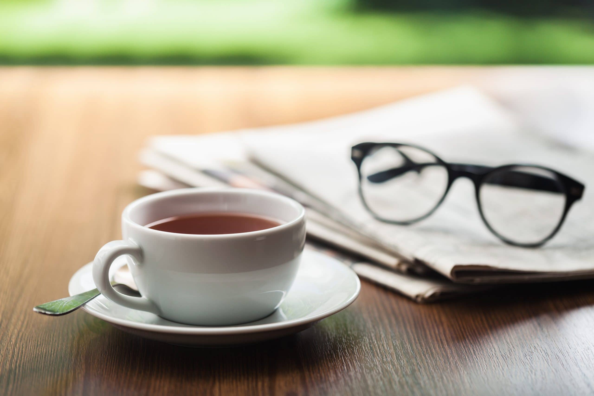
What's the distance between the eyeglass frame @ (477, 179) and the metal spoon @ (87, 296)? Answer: 10.6 inches
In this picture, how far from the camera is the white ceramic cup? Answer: 15.5 inches
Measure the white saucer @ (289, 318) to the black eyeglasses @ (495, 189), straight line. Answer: 10.2 inches
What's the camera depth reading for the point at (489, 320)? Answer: 17.3 inches
